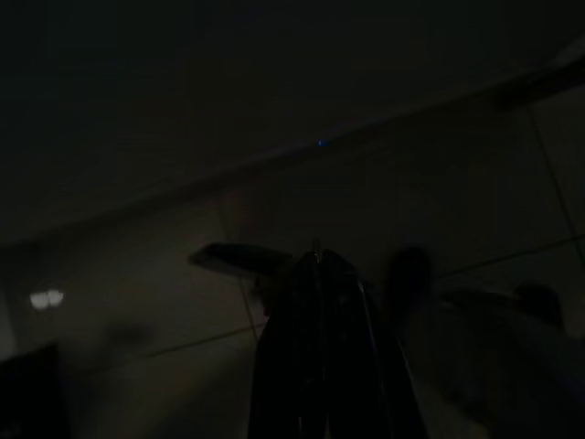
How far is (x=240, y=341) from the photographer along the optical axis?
2.118 feet

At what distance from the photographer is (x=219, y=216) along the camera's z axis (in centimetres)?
66.0

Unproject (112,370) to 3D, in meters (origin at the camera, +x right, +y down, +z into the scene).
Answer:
(-0.354, 0.296, 0.723)

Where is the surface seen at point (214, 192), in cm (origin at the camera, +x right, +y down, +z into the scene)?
(-13.9, -5.2, 66.3)

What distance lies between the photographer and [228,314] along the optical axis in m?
0.65

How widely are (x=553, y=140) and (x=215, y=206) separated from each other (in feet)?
1.90

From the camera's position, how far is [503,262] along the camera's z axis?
594mm

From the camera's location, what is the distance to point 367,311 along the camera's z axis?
80 mm

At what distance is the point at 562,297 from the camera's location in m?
0.58

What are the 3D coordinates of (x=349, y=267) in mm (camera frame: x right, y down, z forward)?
(15, 12, 96)

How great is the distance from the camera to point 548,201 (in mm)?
595

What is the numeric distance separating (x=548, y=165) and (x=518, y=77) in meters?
0.18

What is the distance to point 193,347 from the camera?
670 mm

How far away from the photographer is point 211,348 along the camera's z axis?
66.0 centimetres
